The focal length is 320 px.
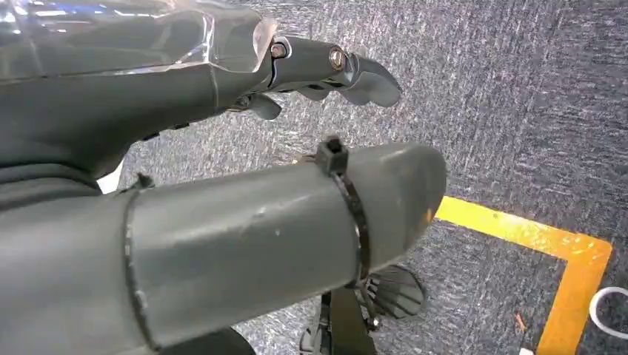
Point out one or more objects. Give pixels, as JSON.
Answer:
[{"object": "black zip tie", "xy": [344, 196]}]

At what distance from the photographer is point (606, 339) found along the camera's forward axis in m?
0.38
